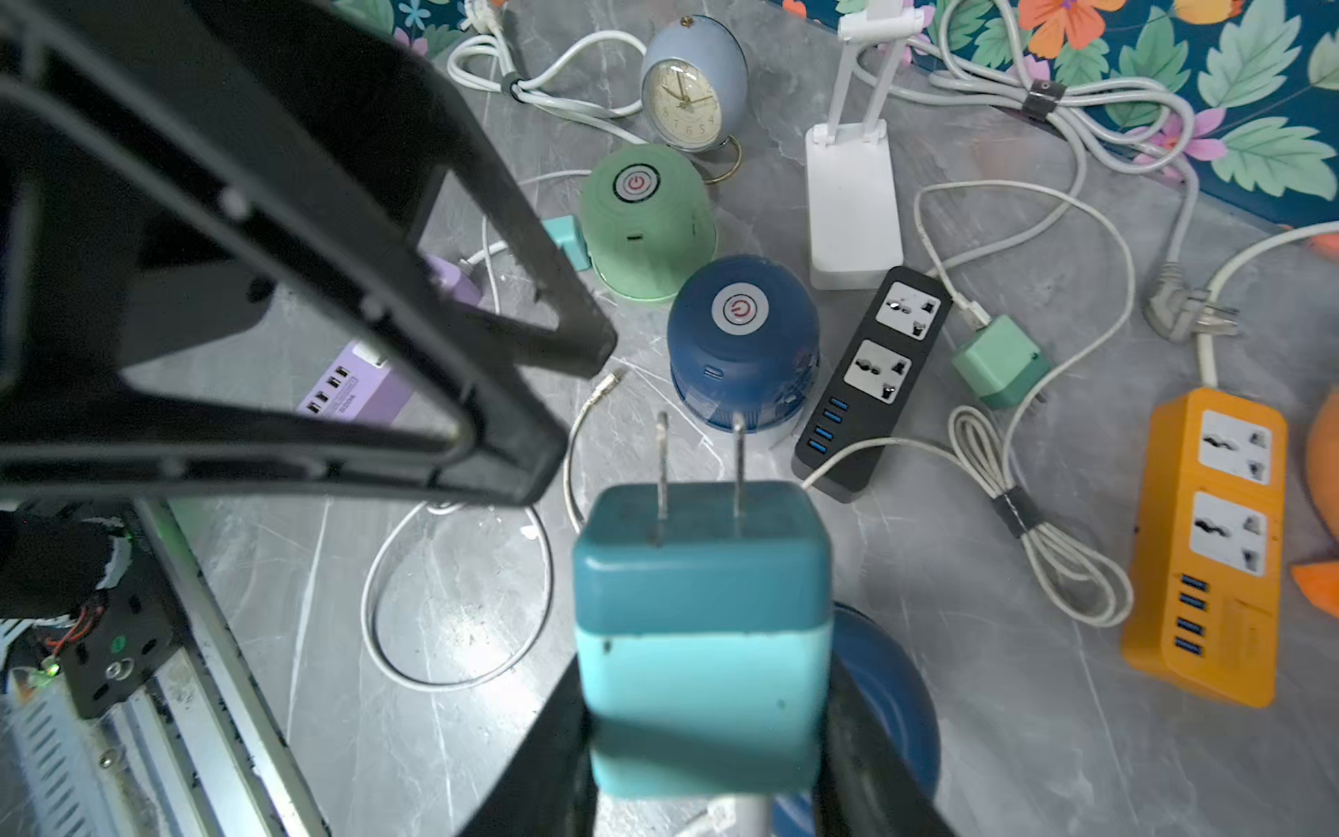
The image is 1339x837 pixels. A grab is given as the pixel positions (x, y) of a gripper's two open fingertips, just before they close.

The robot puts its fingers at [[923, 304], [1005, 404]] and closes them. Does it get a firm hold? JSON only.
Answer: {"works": false, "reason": "too_narrow"}

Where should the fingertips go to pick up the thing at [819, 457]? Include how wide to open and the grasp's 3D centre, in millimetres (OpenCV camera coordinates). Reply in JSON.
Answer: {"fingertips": [[925, 413], [1033, 446]], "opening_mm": 67, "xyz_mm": [192, 14, 314]}

